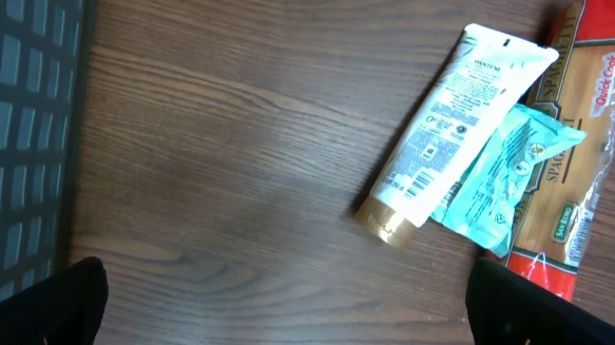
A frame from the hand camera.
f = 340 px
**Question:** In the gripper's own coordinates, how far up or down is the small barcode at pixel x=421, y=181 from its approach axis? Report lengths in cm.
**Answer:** down: 6.5 cm

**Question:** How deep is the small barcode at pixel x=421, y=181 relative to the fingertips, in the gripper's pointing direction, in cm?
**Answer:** 16.4 cm

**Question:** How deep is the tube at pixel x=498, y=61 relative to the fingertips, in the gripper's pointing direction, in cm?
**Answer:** 22.4 cm

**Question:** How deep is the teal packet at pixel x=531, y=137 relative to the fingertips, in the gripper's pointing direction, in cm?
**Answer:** 18.6 cm

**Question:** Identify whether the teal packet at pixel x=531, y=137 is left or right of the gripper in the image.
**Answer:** right

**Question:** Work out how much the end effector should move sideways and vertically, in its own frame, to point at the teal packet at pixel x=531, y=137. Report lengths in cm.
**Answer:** right: 20.5 cm / down: 3.6 cm

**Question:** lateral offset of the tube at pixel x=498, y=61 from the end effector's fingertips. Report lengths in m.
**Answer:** right: 0.185 m

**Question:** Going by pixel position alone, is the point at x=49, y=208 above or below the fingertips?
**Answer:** above

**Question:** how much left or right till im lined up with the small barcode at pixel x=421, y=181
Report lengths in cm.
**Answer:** right: 11.2 cm

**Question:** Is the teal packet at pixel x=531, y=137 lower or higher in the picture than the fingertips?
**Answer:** higher

